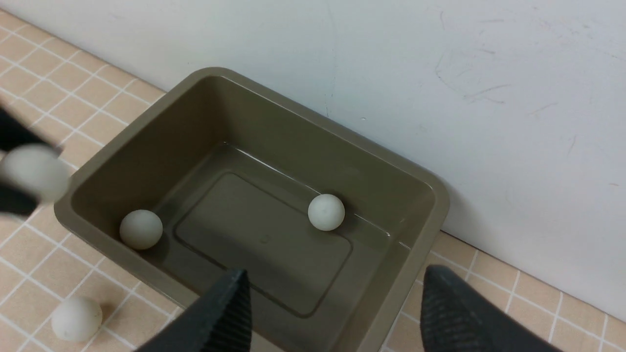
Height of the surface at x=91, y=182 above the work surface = 8.6 centimeters
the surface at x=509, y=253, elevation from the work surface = 1.9 centimeters
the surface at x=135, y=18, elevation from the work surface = 10.6 centimeters
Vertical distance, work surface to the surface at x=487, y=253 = 0.0 centimeters
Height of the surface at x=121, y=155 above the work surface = 8.6 centimeters
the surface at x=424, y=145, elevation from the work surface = 11.7 centimeters
